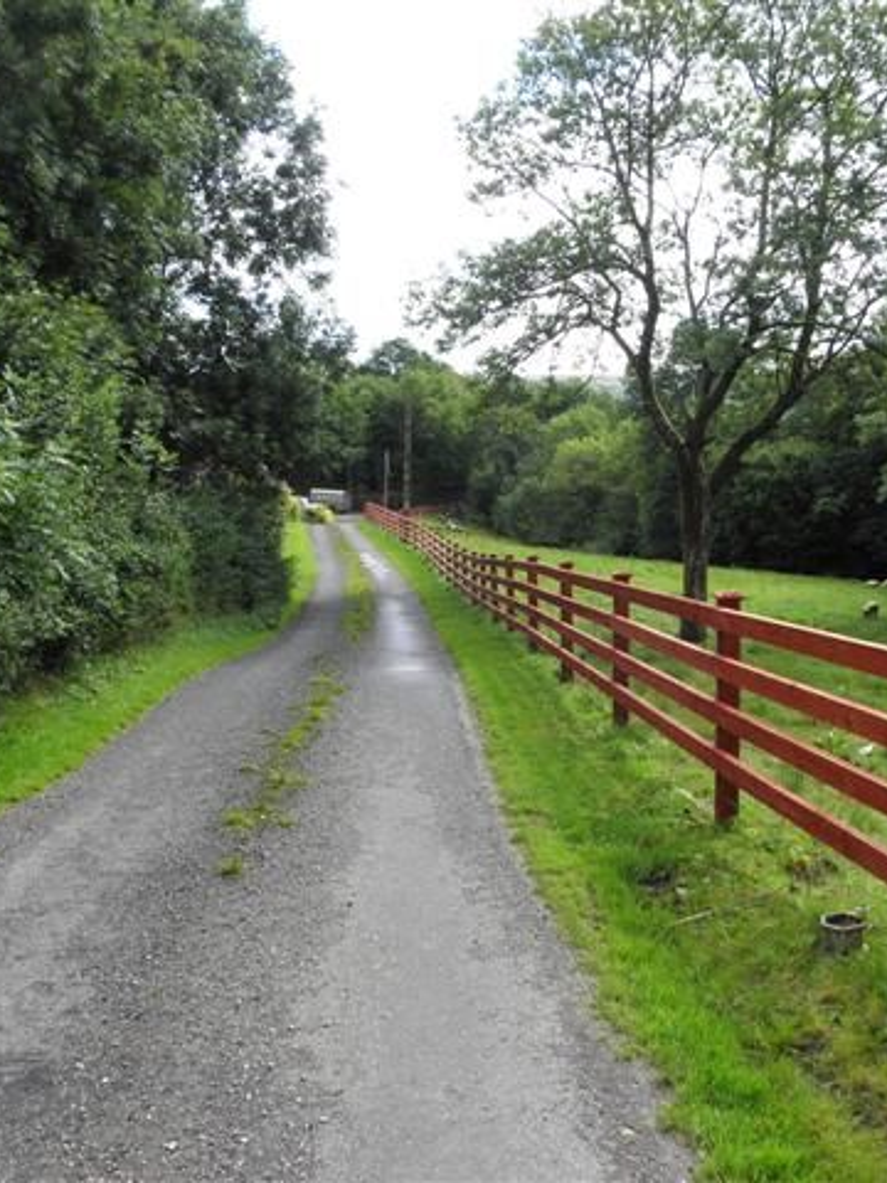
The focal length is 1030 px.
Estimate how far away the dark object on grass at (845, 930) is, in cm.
393.2
